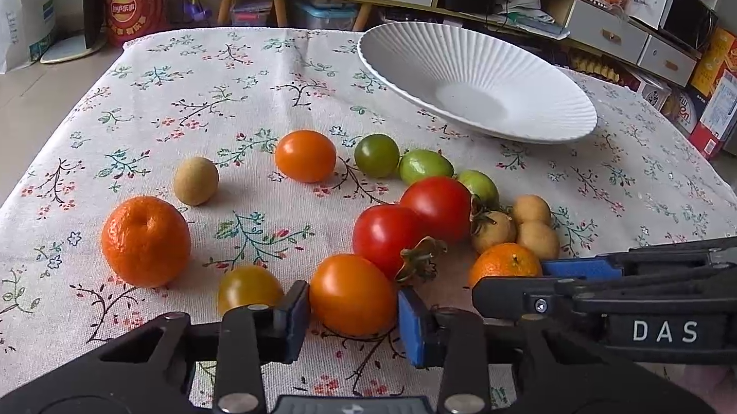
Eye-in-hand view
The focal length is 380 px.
To push the smooth orange tomato @ (305, 155) away from the green fruit @ (419, 164), which side of the smooth orange tomato @ (305, 155) does my hand go on, right or left, from the camera's view? Format: JSON
Answer: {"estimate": "right"}
Does the white ribbed plate @ (482, 83) come before or after the image centre in a left-to-right scan? Format: JSON
Answer: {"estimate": "after"}
Along the camera's left-right direction, which way would the smooth orange tomato @ (305, 155) have to move to get closer to the green fruit @ (419, 164): left or right? Format: JSON
Answer: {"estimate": "right"}
